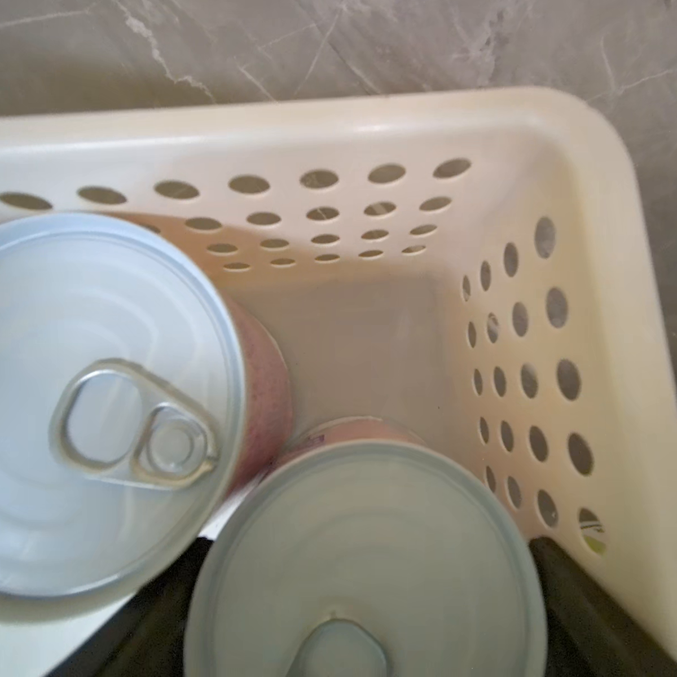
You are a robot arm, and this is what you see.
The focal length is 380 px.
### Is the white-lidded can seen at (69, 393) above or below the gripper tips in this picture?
Above.

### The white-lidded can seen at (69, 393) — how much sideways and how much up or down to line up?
Left 5.9cm, up 4.6cm.

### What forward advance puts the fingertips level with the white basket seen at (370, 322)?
7.2cm.

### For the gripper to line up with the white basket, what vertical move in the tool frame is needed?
Up 2.8cm.

